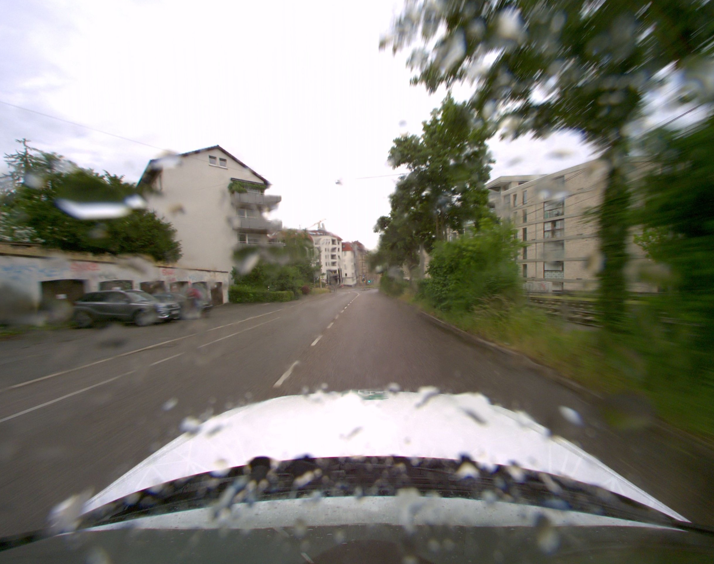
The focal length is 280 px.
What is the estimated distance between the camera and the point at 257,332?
10098 millimetres

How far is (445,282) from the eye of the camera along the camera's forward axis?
1096 centimetres

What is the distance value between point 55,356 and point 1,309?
6.64 m

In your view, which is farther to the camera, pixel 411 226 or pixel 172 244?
pixel 172 244

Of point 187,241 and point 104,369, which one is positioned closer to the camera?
point 104,369

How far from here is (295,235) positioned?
70.5m

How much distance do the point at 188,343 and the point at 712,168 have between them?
420 inches

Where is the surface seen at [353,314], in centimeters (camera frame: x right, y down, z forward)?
(-20, 169, 1512)

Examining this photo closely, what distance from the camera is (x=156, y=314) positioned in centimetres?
1224

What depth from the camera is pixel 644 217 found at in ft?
10.3

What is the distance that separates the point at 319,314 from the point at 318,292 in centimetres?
3085

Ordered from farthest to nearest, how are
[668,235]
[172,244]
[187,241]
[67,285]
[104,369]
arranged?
1. [187,241]
2. [172,244]
3. [67,285]
4. [104,369]
5. [668,235]

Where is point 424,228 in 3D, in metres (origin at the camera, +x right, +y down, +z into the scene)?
(4.13, -3.25, 17.20)

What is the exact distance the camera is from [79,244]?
1934 centimetres

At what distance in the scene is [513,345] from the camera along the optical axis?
235 inches

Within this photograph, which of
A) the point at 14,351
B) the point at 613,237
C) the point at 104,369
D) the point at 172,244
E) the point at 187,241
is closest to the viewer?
the point at 613,237

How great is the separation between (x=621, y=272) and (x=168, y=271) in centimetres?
2309

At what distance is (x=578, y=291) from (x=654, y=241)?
2.11 meters

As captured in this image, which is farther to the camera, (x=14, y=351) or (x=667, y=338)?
(x=14, y=351)

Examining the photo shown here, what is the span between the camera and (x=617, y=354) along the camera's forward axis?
4343 millimetres

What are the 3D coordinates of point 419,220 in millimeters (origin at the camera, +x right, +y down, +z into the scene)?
(3633, -3544, 16446)

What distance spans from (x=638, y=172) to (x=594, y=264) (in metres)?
1.86

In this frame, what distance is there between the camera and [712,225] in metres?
2.30
